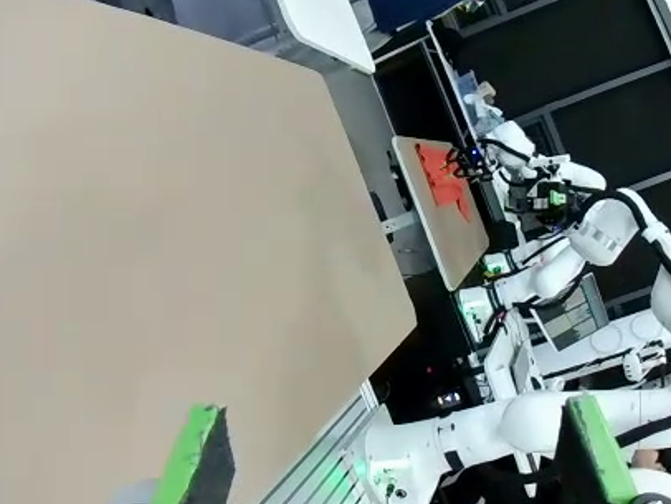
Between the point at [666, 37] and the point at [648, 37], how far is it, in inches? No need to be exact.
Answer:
6 in.
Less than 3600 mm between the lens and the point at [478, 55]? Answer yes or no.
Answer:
No.
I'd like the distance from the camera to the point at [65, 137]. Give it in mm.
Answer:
536 mm.
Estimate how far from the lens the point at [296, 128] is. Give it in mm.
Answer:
1048 mm.
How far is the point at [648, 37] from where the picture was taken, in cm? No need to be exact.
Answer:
414 cm.
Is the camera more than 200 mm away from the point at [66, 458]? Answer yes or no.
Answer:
Yes.
